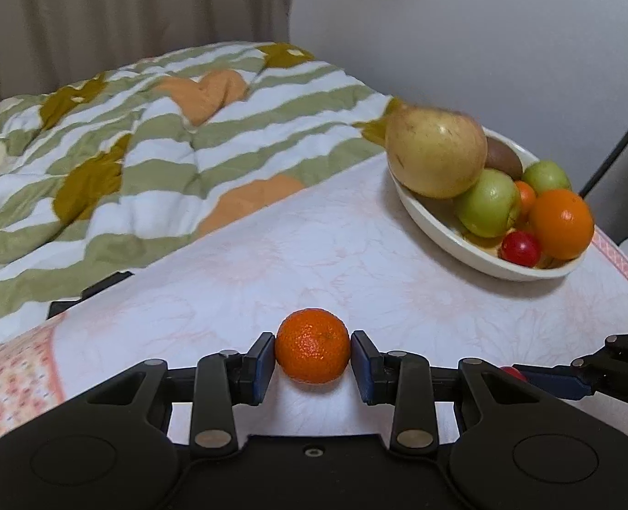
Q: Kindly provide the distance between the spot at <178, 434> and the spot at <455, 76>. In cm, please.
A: 94.4 cm
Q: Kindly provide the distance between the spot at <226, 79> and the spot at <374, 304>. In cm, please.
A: 73.6 cm
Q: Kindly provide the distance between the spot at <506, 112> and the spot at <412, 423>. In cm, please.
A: 87.3 cm
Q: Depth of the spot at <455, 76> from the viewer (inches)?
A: 30.0 in
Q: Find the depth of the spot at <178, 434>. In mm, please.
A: 149 mm
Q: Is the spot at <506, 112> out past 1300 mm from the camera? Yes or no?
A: no
